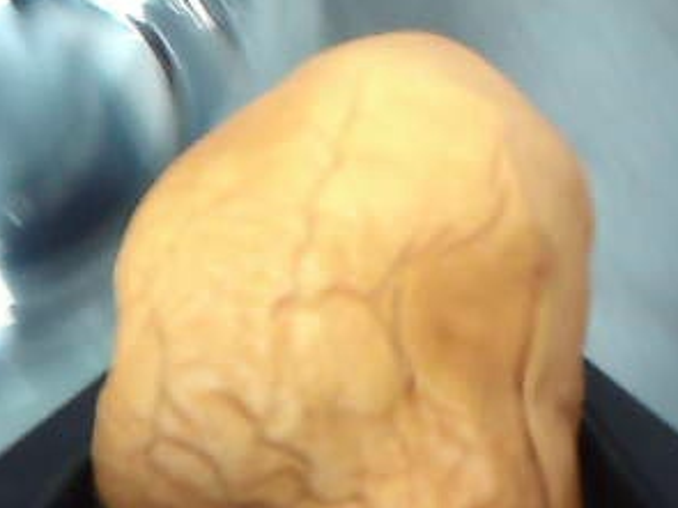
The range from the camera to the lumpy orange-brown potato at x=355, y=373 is 3.5 inches.
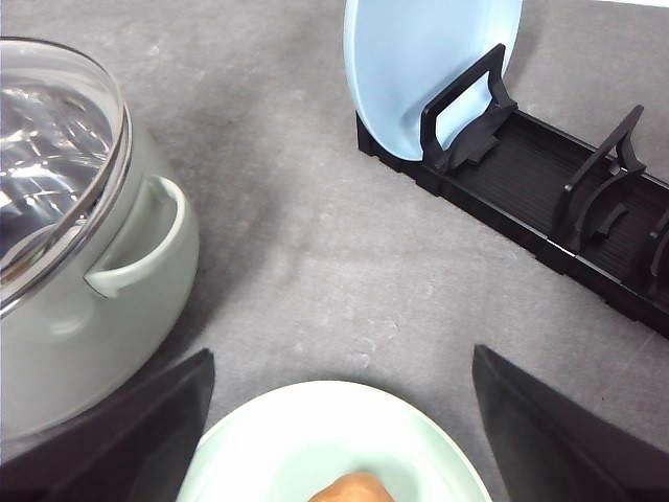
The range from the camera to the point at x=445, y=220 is 15.6 inches.
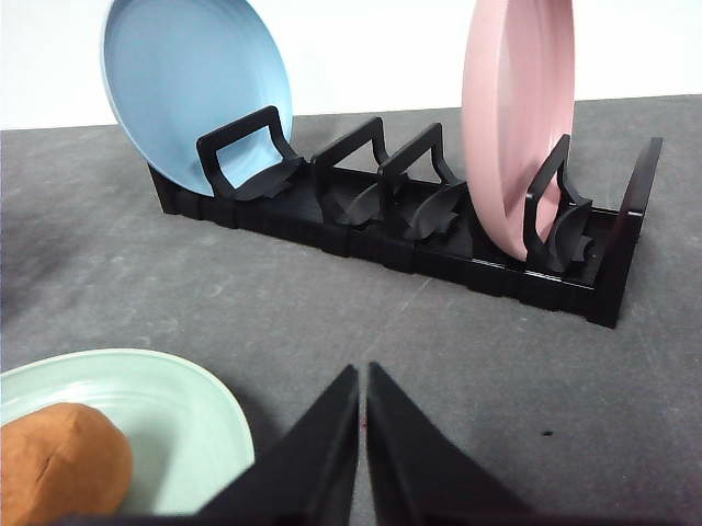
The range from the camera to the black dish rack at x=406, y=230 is 14.4 inches.
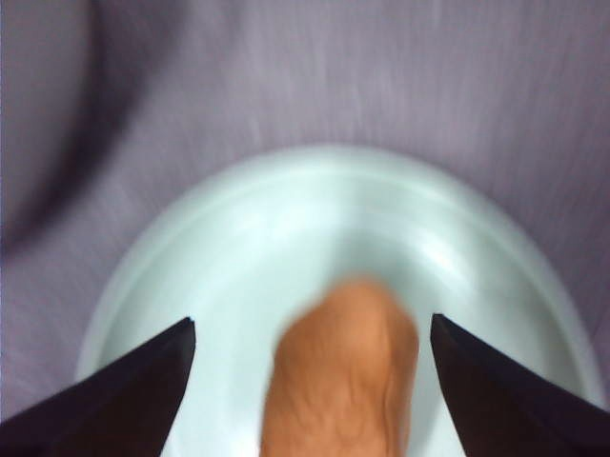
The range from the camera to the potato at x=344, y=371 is 5.2 inches.
